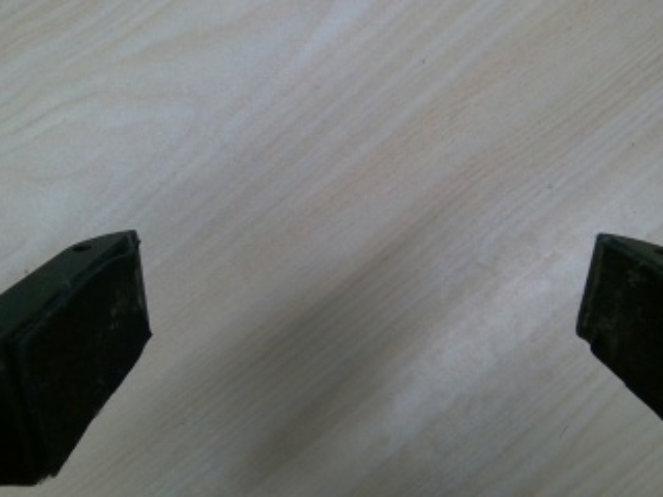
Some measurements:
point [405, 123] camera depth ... 15 cm
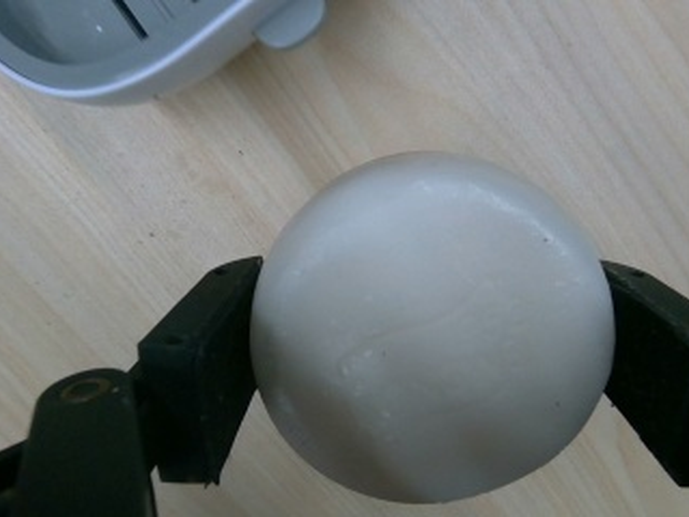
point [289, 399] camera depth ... 8 cm
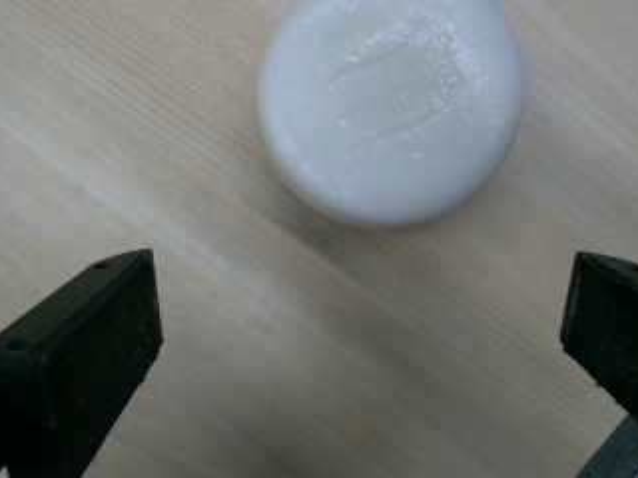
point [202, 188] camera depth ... 14 cm
